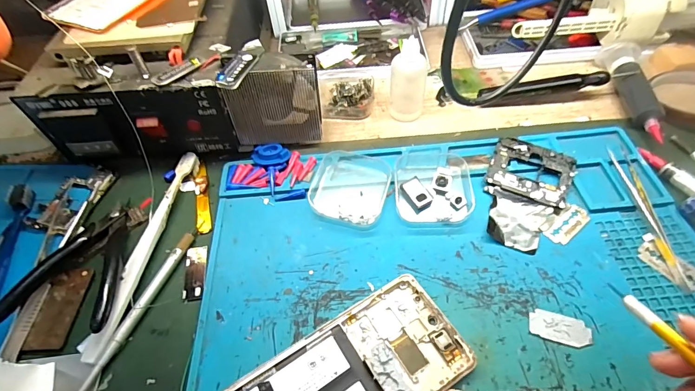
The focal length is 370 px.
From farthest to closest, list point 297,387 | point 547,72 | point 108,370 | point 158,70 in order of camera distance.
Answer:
point 547,72 → point 158,70 → point 108,370 → point 297,387

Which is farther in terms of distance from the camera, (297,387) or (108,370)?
(108,370)

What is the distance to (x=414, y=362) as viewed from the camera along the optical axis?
0.241 metres

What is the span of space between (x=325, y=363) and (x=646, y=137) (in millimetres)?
355

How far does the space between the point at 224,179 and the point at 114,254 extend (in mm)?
104

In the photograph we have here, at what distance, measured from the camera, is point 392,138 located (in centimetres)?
37.2

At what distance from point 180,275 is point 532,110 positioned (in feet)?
1.203

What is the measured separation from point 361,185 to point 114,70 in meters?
0.223

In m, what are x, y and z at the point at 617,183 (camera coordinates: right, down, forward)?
(0.229, -0.010, 0.316)

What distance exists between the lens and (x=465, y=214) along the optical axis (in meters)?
0.308

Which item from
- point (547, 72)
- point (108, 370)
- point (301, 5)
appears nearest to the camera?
point (108, 370)

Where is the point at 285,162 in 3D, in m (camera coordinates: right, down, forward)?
(-0.057, -0.030, 0.344)

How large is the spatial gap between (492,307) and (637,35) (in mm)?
341

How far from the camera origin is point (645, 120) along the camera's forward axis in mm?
346

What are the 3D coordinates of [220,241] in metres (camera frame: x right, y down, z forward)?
(-0.104, 0.038, 0.304)

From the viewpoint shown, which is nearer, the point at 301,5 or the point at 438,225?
the point at 438,225

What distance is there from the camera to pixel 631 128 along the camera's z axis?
1.166 ft

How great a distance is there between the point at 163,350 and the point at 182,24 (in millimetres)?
255

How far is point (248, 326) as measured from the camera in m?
0.262

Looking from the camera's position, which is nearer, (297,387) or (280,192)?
(297,387)

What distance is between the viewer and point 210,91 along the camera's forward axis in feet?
0.987

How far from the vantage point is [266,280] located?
28.3 centimetres

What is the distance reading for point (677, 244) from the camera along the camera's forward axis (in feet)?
0.927
